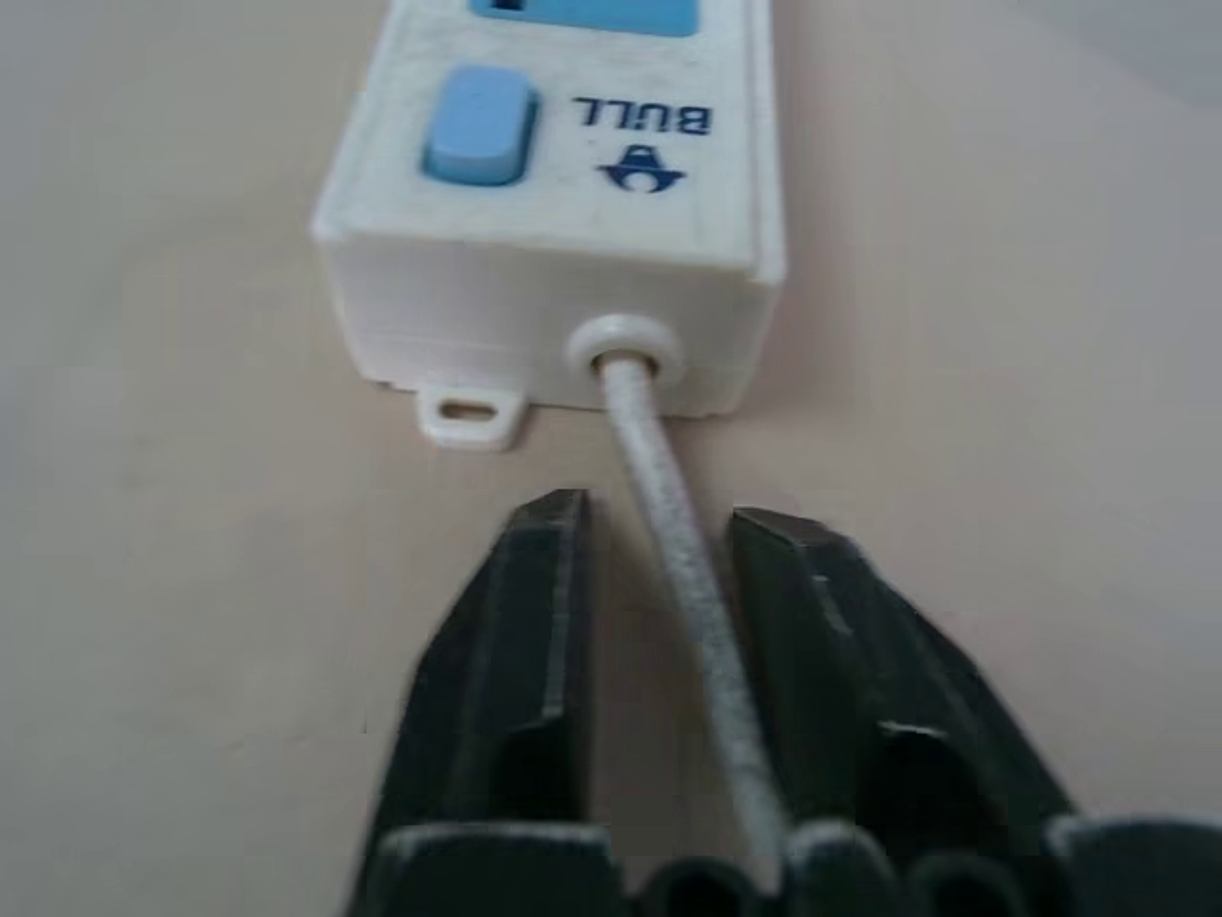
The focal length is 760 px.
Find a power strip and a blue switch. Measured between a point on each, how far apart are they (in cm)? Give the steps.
Power strip: pixel (548, 199), depth: about 10.6 cm
Blue switch: pixel (482, 128), depth: about 10.0 cm
Offset across the image: about 1.1 cm
Depth offset = 10.6 - 10.0 = 0.6 cm
Total distance = sqrt(offset across the image^2 + depth offset^2) = sqrt(1.1^2 + 0.6^2) = 1.3 cm
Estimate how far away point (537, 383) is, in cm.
11.9
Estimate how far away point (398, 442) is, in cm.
12.1
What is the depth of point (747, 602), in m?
0.089
